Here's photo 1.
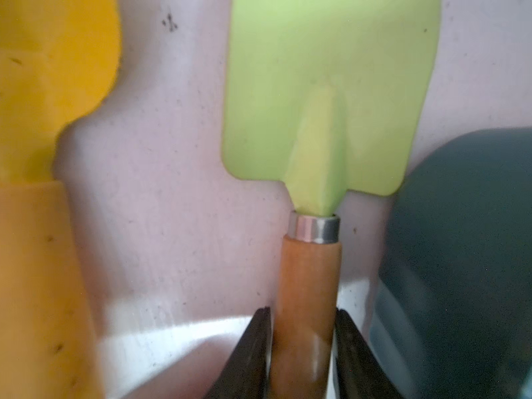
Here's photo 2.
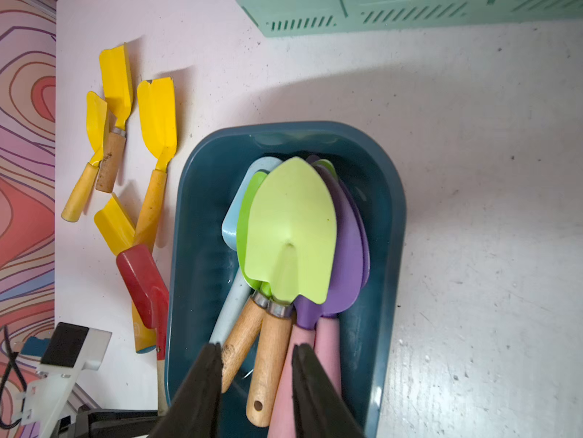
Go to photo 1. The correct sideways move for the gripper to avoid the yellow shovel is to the right.
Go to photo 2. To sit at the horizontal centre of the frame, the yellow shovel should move right.
